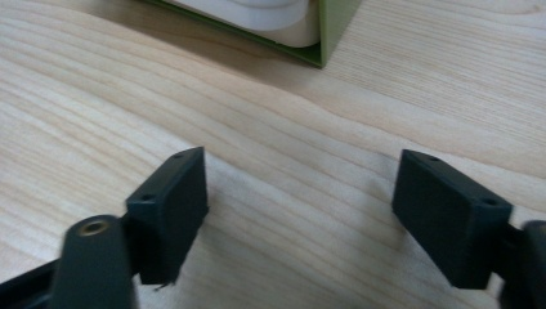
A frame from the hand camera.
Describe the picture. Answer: Two black gripper fingers are open above a light wood-grain surface, with part of a green box holding something white at the top edge.
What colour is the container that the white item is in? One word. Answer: Green
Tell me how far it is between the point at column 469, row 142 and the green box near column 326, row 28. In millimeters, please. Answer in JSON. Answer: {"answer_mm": 76}
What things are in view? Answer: A green box with a white item in it, a wood-grain surface and two black gripper fingers.
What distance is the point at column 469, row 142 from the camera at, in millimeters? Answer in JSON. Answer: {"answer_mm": 117}
